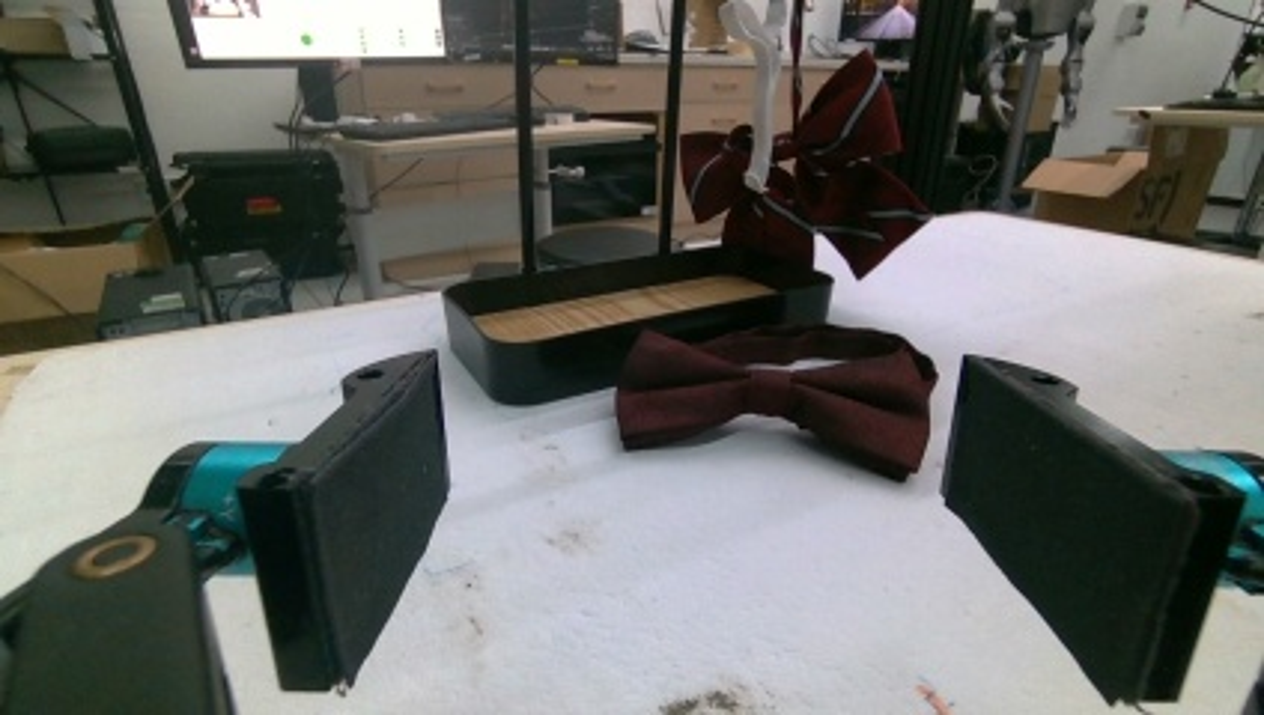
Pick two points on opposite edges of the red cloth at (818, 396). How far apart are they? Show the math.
Actual size ≈ 12.2 cm
Opposite edges: (622, 374), (927, 409)
Size in the image = sqrt((927 - 622)^2 + (409 - 374)^2) = 307 px
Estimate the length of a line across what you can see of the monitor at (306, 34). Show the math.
Actual size ≈ 58.6 cm
Opposite edges: (177, 34), (442, 34)
Size in the image = 442 - 177 = 265 px
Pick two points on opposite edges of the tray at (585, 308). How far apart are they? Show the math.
Actual size ≈ 20.1 cm
Opposite edges: (453, 349), (831, 296)
Size in the image = sqrt((831 - 453)^2 + (349 - 296)^2) = 382 px
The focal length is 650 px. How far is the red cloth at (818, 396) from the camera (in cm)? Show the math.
Distance = focal length * actual size / size in the image = 650 * 12.2 / 307 = 25.8 cm
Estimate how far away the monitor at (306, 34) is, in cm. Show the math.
Distance = focal length * actual size / size in the image = 650 * 58.6 / 265 = 143.7 cm
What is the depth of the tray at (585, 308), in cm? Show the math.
Distance = focal length * actual size / size in the image = 650 * 20.1 / 382 = 34.2 cm
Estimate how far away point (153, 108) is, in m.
2.437
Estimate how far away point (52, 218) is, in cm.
239.5
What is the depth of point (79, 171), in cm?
221.1
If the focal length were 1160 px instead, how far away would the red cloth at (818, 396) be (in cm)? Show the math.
Distance = focal length * actual size / size in the image = 1160 * 12.2 / 307 = 46.1 cm
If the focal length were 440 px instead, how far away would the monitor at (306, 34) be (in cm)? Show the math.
Distance = focal length * actual size / size in the image = 440 * 58.6 / 265 = 97.3 cm
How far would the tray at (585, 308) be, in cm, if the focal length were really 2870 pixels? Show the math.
Distance = focal length * actual size / size in the image = 2870 * 20.1 / 382 = 151.0 cm
